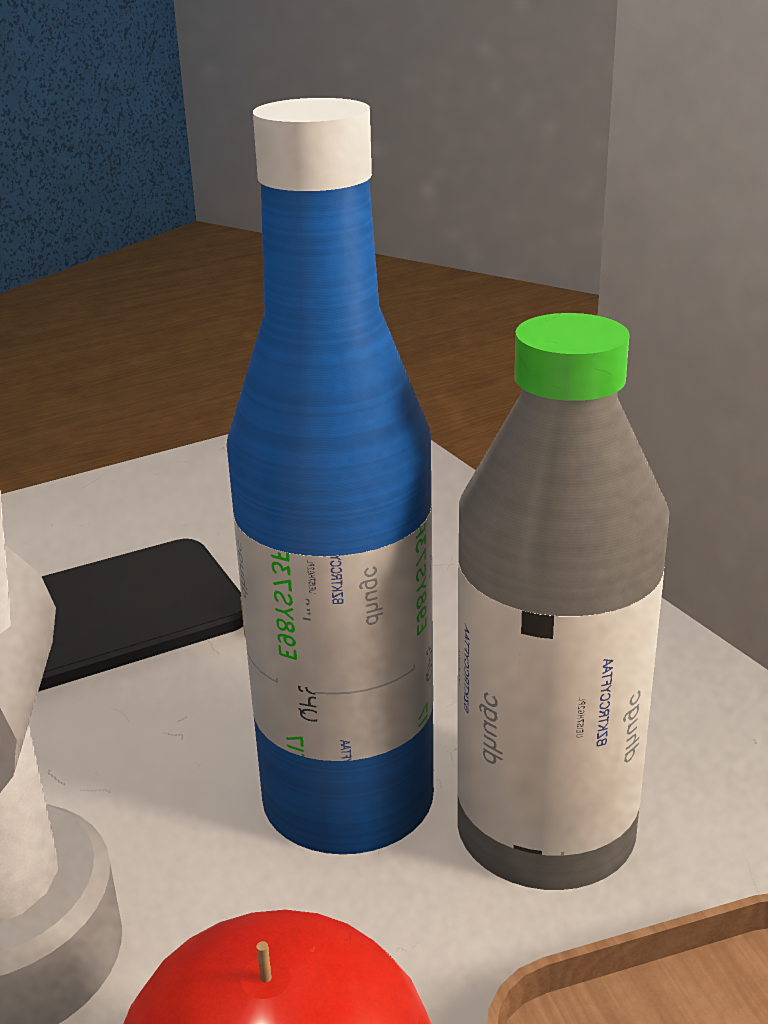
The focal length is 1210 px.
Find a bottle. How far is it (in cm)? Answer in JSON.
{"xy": [332, 504], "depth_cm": 33.4}
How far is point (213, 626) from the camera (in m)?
0.504
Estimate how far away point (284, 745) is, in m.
0.384
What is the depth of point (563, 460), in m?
0.322
